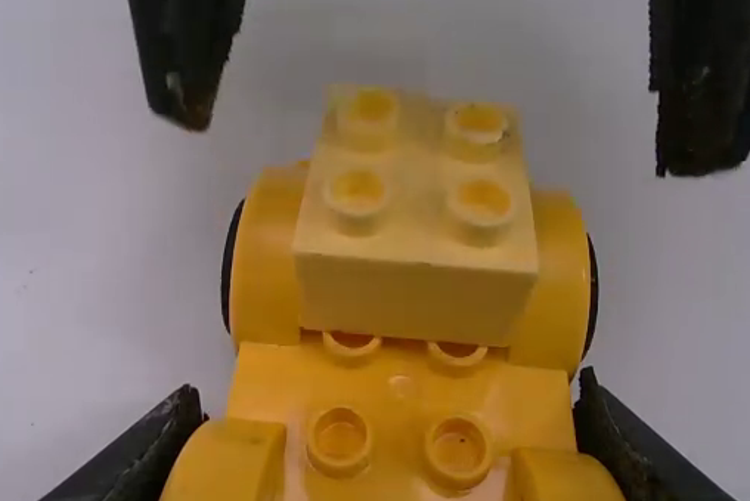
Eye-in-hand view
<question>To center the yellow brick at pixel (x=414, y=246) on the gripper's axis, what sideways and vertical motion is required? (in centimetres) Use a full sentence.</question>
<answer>The horizontal and vertical correction to target the yellow brick at pixel (x=414, y=246) is 0.5 cm to the right and 3.8 cm up.</answer>
